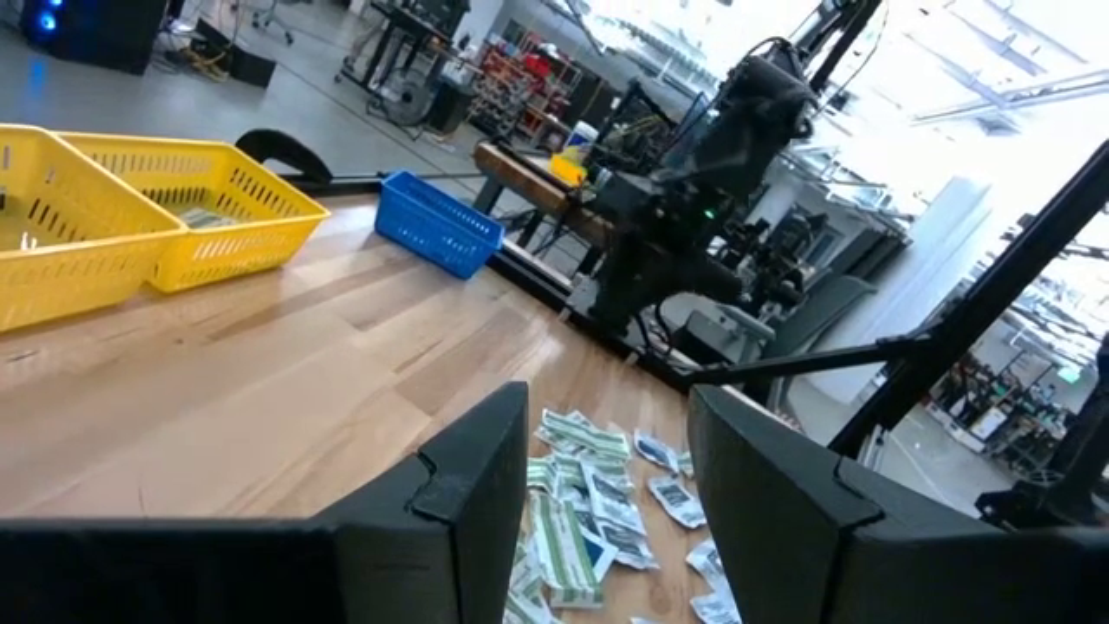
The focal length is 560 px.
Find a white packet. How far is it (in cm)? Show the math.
Location: (680, 501)
Edge pixels: (655, 479), (700, 524)
Span in pixels = sqrt((700 - 655)**2 + (524 - 479)**2) = 64 px
Actual span ~ 5.3 cm
Distance from the camera = focal length * actual span / span in pixels = 560 * 5.3 / 64 = 46.4 cm
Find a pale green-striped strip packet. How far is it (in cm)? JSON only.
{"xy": [557, 531], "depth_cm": 36.9}
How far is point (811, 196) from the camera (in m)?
4.051
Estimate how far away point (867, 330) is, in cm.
364.7
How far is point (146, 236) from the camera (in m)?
0.303
